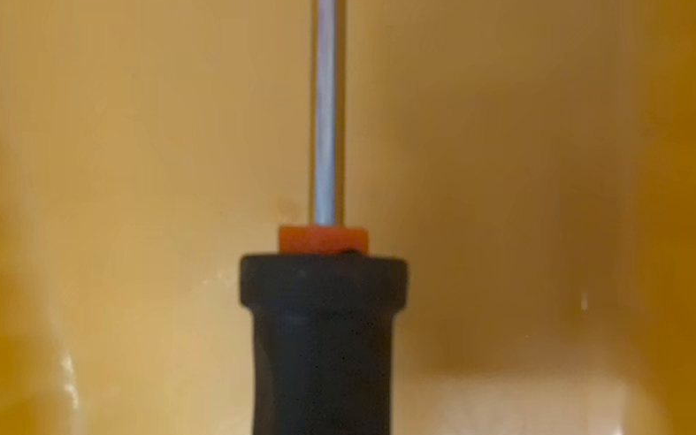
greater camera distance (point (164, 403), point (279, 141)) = Point (164, 403)
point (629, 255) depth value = 4.5 inches
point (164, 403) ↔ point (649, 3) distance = 5.2 inches
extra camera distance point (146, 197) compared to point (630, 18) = 1.0 inches
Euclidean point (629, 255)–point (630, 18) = 1.6 inches
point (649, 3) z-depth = 4.1 inches
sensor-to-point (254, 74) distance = 4.8 inches
